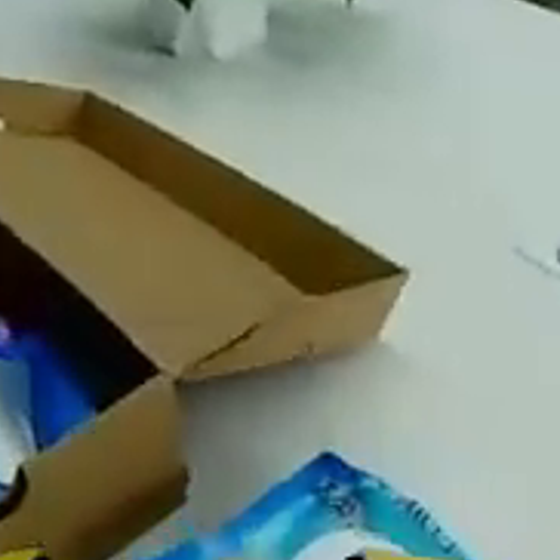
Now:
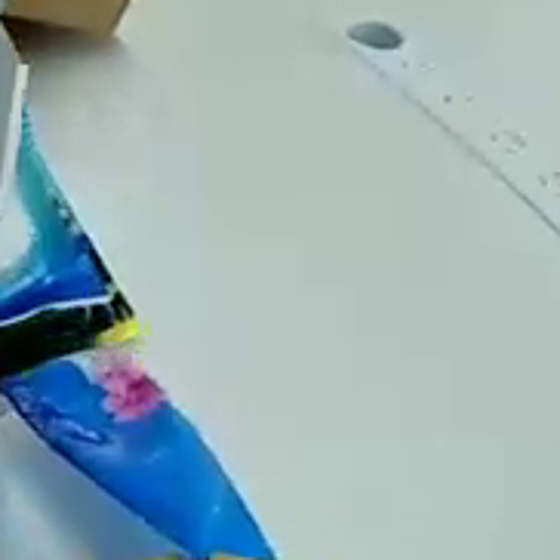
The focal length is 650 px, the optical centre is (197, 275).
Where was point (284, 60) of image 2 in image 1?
[536, 320]
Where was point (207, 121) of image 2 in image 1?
[525, 428]
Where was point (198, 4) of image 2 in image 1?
[409, 257]
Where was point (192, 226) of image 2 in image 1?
out of view
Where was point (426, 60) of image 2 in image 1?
out of view
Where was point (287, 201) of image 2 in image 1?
out of view
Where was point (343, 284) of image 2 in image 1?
out of view
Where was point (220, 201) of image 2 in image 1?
out of view
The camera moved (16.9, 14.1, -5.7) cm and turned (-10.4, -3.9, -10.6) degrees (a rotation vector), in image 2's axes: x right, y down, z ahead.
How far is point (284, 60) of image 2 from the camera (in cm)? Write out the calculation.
Match in image 1: (536, 320)
Lens distortion: too large to triangulate
Estimated depth ≈ 39.7 cm
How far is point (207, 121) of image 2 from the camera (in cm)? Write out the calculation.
Match in image 1: (525, 428)
Lens distortion: too large to triangulate
Estimated depth ≈ 35.2 cm
